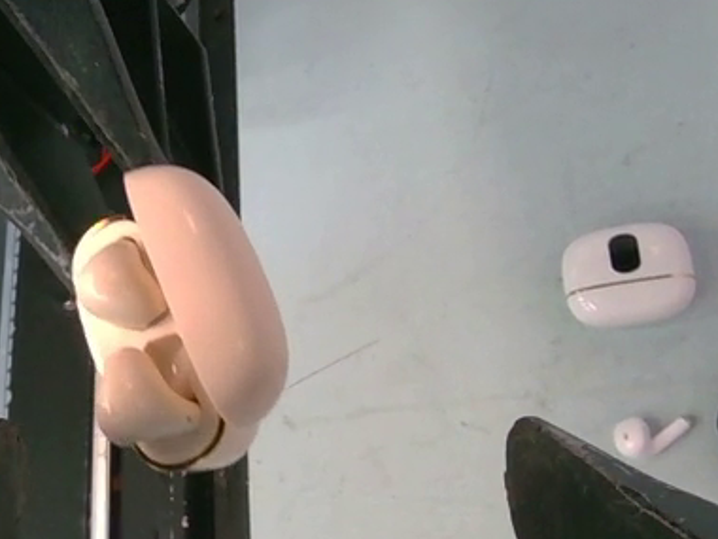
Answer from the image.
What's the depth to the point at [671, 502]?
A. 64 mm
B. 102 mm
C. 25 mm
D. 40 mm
B.
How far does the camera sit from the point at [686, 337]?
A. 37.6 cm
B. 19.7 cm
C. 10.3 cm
A.
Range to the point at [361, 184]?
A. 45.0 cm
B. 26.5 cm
A.
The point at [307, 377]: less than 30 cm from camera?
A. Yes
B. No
B.
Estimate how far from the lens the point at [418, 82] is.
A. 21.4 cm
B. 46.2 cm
B.
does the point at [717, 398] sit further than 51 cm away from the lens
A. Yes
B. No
B.
